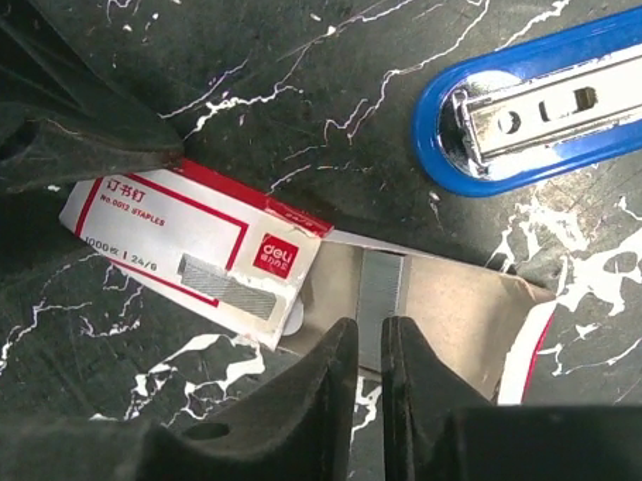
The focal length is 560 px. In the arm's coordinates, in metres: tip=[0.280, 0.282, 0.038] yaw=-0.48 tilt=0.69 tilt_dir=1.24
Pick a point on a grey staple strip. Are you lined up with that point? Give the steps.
Grey staple strip: pixel (199, 274)
Spot straight below the gripper: (379, 308)
Offset right in the picture ≈ -0.049 m
Offset up in the picture ≈ 0.012 m
Picture right, in the arm's axes = (cos(yaw), sin(yaw)) = (cos(-0.48), sin(-0.48)) = (0.887, -0.462)
Picture up, in the arm's axes = (-sin(yaw), cos(yaw)) = (0.462, 0.887)
Move = offset right × picture right + offset up × picture up = -0.049 × (0.887, -0.462) + 0.012 × (0.462, 0.887) = (-0.038, 0.033) m
New position = tip + move = (0.280, 0.282) + (-0.038, 0.033) = (0.242, 0.315) m
Length of the move = √((-0.038)² + 0.033²) = 0.050 m
Lined up (within 0.02 m)? 0.050 ≥ 0.02, so no
